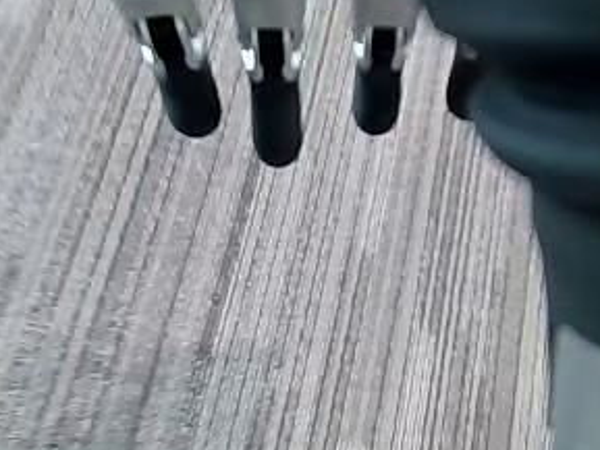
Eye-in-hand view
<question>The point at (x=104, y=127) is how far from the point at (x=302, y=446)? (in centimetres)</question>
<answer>It's about 26.6 centimetres.</answer>
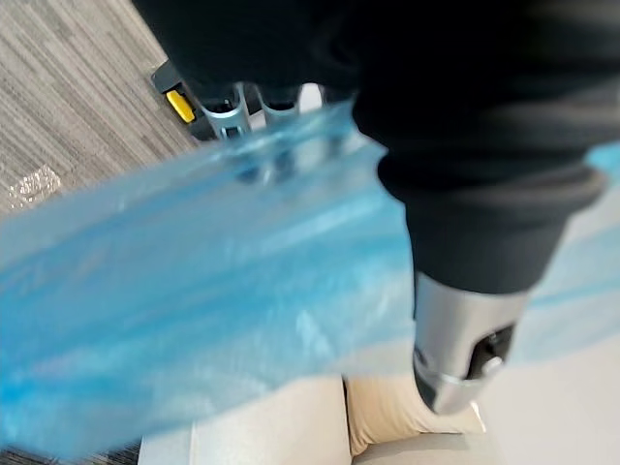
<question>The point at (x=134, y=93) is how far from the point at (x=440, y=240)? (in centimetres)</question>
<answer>It's about 130.7 centimetres.</answer>
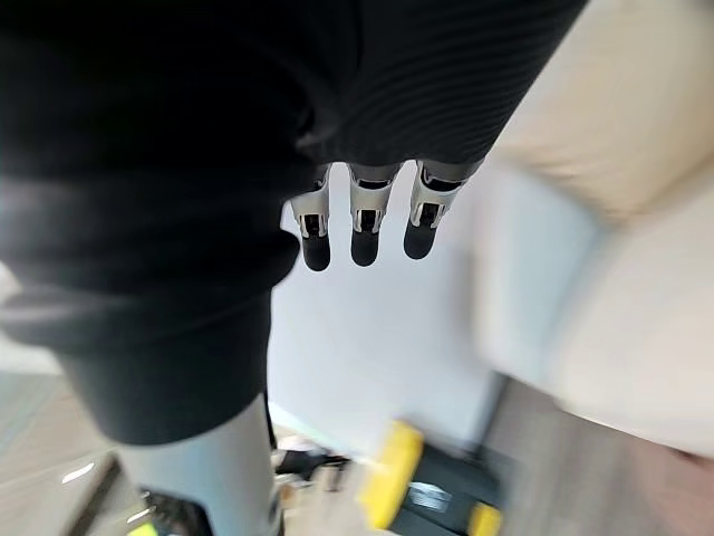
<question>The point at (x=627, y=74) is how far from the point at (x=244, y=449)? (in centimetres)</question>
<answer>It's about 69.9 centimetres.</answer>
